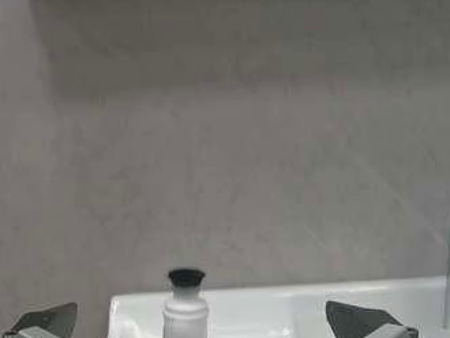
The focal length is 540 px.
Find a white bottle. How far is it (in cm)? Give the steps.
Pixel: (187, 311)
Edge pixels: (164, 314), (207, 314)
Span in the image = 207 - 164 = 43 px
Real span ~ 3.7 cm
Distance from the camera = focal length * real span / span in the image = 540 * 3.7 / 43 = 46.5 cm
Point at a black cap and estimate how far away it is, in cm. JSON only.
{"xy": [180, 277], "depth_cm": 45.5}
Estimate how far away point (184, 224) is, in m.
0.644
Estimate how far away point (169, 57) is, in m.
0.618
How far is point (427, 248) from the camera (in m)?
0.645
